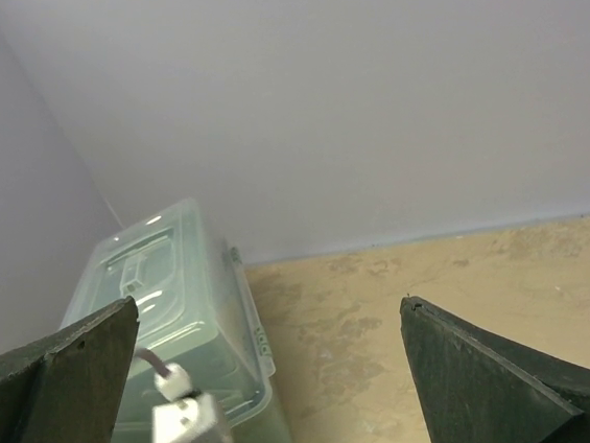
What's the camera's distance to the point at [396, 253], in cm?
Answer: ~75.7 cm
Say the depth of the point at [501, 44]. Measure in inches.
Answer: ~23.4 in
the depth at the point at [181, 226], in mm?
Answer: ~635 mm
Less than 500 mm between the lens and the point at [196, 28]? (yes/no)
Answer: no
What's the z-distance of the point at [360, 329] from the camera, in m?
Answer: ~0.633 m
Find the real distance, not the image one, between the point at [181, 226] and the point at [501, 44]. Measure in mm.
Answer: ~492 mm
